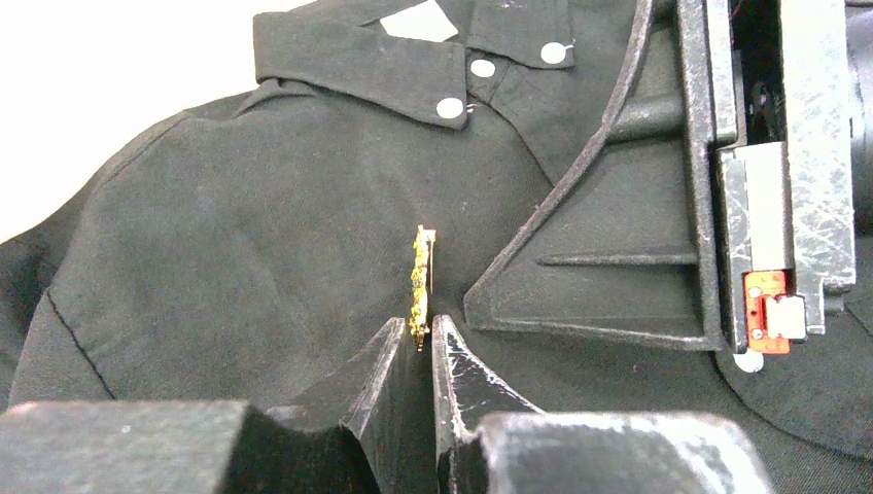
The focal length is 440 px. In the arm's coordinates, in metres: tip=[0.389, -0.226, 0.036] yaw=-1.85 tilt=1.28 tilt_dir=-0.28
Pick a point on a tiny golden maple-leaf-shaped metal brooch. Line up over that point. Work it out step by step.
Tiny golden maple-leaf-shaped metal brooch: pixel (425, 239)
Spot straight below the gripper: (420, 327)
Error right in the image ≈ 0.001 m
Error up in the image ≈ 0.032 m
Image right, in the arm's axes = (cos(yaw), sin(yaw)) = (cos(-1.85), sin(-1.85)) = (-0.276, -0.961)
Image up, in the arm's axes = (-sin(yaw), cos(yaw)) = (0.961, -0.276)
Move = error right × image right + error up × image up = 0.001 × (-0.276, -0.961) + 0.032 × (0.961, -0.276) = (0.030, -0.010) m
Goal = tip + move = (0.389, -0.226) + (0.030, -0.010) = (0.419, -0.236) m
Length of the move = √(0.030² + (-0.010)²) = 0.032 m
Lined up before the move (within 0.02 m)? 0.032 ≥ 0.02, so no
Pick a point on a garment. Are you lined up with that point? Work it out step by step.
Garment: pixel (210, 278)
Spot straight below the gripper: (420, 327)
Error right in the image ≈ -0.074 m
Error up in the image ≈ 0.016 m
Image right, in the arm's axes = (cos(yaw), sin(yaw)) = (cos(-1.85), sin(-1.85)) = (-0.276, -0.961)
Image up, in the arm's axes = (-sin(yaw), cos(yaw)) = (0.961, -0.276)
Move = error right × image right + error up × image up = -0.074 × (-0.276, -0.961) + 0.016 × (0.961, -0.276) = (0.036, 0.067) m
Goal = tip + move = (0.389, -0.226) + (0.036, 0.067) = (0.425, -0.159) m
Length of the move = √(0.036² + 0.067²) = 0.076 m
Lined up (within 0.02 m)? 0.076 ≥ 0.02, so no
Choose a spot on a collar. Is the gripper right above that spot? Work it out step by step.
Collar: pixel (319, 50)
Spot straight below the gripper: (420, 327)
Error right in the image ≈ -0.050 m
Error up in the image ≈ 0.132 m
Image right, in the arm's axes = (cos(yaw), sin(yaw)) = (cos(-1.85), sin(-1.85)) = (-0.276, -0.961)
Image up, in the arm's axes = (-sin(yaw), cos(yaw)) = (0.961, -0.276)
Move = error right × image right + error up × image up = -0.050 × (-0.276, -0.961) + 0.132 × (0.961, -0.276) = (0.141, 0.012) m
Goal = tip + move = (0.389, -0.226) + (0.141, 0.012) = (0.530, -0.214) m
Length of the move = √(0.141² + 0.012²) = 0.142 m
Lined up (within 0.02 m)? 0.142 ≥ 0.02, so no
